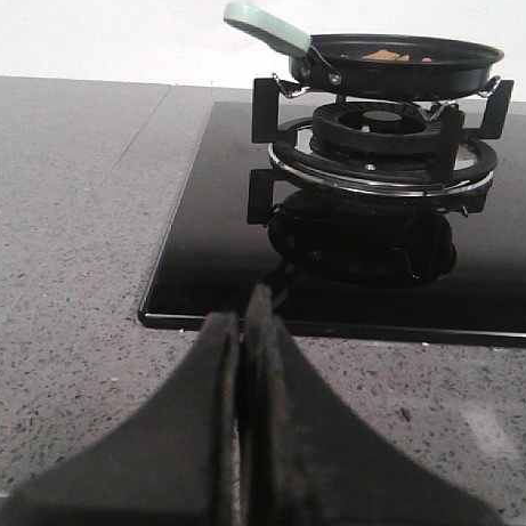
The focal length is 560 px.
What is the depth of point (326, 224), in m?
0.344
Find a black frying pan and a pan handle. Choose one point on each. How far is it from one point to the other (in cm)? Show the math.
Black frying pan: at (414, 66), depth ≈ 35.5 cm
Pan handle: at (285, 38), depth ≈ 34.2 cm
Offset across the image ≈ 8.3 cm
Depth offset = 35.5 - 34.2 = 1.3 cm
Distance = √(offset across the image² + depth offset²) = √(8.3² + 1.3²) = 8.4 cm
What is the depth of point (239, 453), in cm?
11.1
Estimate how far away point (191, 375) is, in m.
0.091
